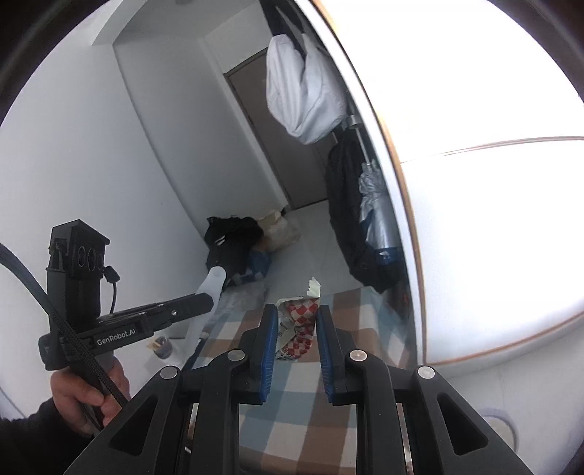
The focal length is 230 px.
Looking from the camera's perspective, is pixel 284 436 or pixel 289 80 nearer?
pixel 284 436

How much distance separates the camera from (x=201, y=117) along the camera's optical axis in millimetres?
1739

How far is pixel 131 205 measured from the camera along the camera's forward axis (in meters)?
1.07

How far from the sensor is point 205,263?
1485mm

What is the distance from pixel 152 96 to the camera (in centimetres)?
122.1

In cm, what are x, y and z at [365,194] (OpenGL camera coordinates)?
(15.3, 13.3, -48.1)

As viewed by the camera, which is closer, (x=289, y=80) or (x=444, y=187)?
(x=444, y=187)

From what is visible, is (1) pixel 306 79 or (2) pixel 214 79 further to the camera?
(2) pixel 214 79

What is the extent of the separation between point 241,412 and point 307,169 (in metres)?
2.58

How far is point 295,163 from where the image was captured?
2.55 m

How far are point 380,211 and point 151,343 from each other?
3.968 feet

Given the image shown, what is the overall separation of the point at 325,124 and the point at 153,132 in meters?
1.54

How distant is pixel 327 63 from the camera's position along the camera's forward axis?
347 millimetres

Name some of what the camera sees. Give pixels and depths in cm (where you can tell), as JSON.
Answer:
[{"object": "red-and-white checked snack wrapper", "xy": [301, 322], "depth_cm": 11.7}, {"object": "table", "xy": [292, 402], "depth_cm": 32.6}, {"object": "round white bin", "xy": [500, 431]}]

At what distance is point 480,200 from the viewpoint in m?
0.26

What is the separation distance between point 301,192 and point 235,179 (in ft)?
3.06

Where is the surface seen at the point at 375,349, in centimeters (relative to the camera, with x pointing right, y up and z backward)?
(13.5, -16.7, -35.0)

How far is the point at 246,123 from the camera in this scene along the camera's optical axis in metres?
2.34
